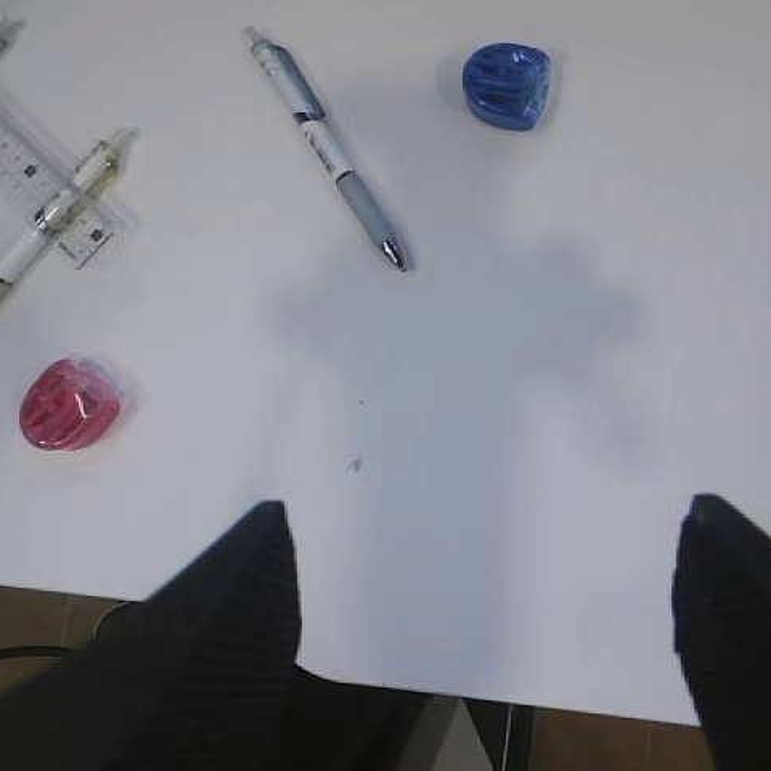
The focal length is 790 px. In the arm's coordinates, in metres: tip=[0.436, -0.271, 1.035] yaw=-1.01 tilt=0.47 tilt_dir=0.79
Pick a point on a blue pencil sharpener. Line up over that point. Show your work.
Blue pencil sharpener: pixel (505, 73)
Where the gripper would land: (530, 426)
Offset right in the picture ≈ -0.012 m
Offset up in the picture ≈ 0.168 m
Picture right, in the arm's axes = (cos(yaw), sin(yaw)) = (cos(-1.01), sin(-1.01)) = (0.532, -0.847)
Picture up, in the arm's axes = (-sin(yaw), cos(yaw)) = (0.847, 0.532)
Move = offset right × picture right + offset up × picture up = -0.012 × (0.532, -0.847) + 0.168 × (0.847, 0.532) = (0.136, 0.100) m
Goal = tip + move = (0.436, -0.271) + (0.136, 0.100) = (0.572, -0.171) m
Distance to move = √(0.136² + 0.100²) = 0.169 m
Lined up before moving (within 0.02 m)? 0.169 ≥ 0.02, so no
